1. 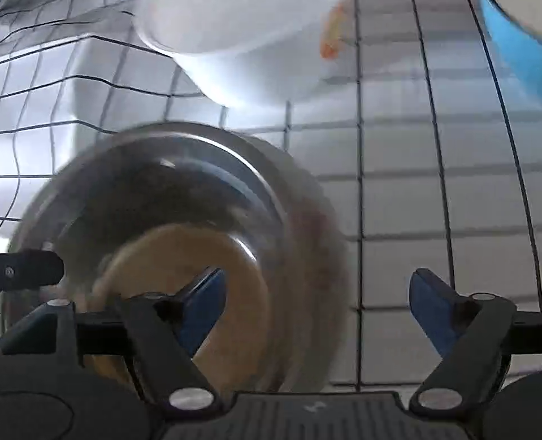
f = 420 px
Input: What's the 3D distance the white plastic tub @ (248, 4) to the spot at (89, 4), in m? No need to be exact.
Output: 0.21 m.
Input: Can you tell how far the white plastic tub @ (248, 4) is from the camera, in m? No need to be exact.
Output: 0.25 m.
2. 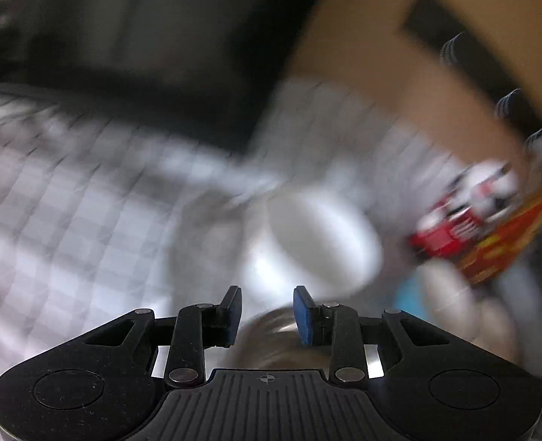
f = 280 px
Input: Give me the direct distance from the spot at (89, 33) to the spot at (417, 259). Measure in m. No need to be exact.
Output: 0.60 m.
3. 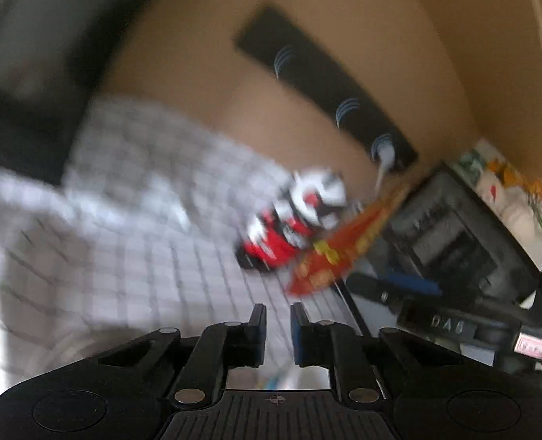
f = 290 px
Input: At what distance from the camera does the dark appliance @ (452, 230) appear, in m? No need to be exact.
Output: 0.54 m.
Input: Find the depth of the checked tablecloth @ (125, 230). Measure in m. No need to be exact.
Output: 0.39 m.
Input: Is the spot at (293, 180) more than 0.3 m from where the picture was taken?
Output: Yes.
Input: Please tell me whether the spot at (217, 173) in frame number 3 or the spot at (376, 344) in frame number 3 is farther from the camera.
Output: The spot at (217, 173) in frame number 3.
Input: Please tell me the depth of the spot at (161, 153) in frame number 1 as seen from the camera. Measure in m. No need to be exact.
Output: 0.19 m.
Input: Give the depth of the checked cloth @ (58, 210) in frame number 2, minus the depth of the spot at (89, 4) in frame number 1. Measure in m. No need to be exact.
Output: -0.14 m.
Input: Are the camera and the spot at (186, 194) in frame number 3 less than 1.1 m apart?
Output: Yes.
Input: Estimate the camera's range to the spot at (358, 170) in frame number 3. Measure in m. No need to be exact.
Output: 0.62 m.
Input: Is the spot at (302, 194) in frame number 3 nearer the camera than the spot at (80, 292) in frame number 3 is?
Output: No.
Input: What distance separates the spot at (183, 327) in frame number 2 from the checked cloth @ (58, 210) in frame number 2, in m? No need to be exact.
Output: 0.23 m.
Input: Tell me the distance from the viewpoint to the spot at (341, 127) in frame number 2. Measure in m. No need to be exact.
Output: 0.42 m.
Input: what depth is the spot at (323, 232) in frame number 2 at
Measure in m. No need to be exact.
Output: 0.34 m.
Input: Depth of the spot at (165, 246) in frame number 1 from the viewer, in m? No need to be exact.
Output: 0.21 m.
